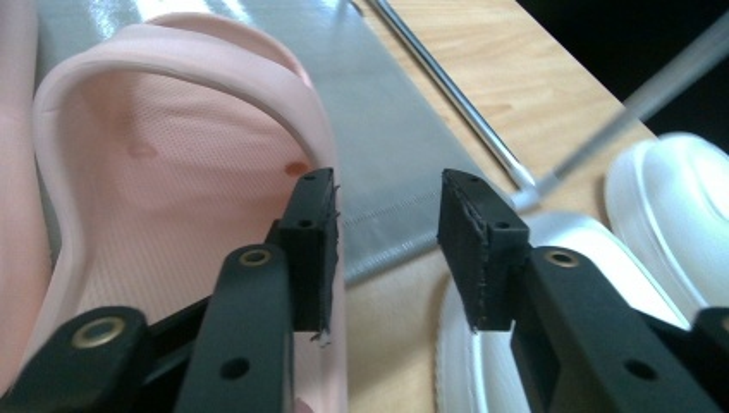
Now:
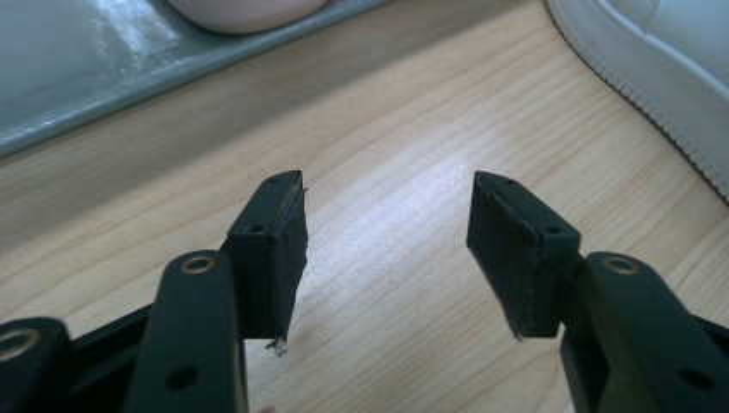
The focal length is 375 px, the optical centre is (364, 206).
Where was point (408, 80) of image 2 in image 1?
out of view
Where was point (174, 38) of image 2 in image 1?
out of view
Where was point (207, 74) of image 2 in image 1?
out of view
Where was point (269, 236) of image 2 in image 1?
on the gripper
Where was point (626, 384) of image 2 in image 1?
on the gripper
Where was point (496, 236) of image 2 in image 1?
on the gripper
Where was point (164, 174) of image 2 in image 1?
out of view
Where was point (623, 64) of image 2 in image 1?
out of view
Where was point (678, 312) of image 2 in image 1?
on the gripper
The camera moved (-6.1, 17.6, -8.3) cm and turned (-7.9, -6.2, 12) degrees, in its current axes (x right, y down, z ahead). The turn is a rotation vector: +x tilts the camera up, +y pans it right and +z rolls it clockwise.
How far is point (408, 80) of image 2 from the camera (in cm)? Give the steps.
Match in image 1: out of view, so can't triangulate
Estimated depth: about 20.5 cm
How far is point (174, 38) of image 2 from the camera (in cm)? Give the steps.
Match in image 1: out of view, so can't triangulate
Estimated depth: about 19.7 cm
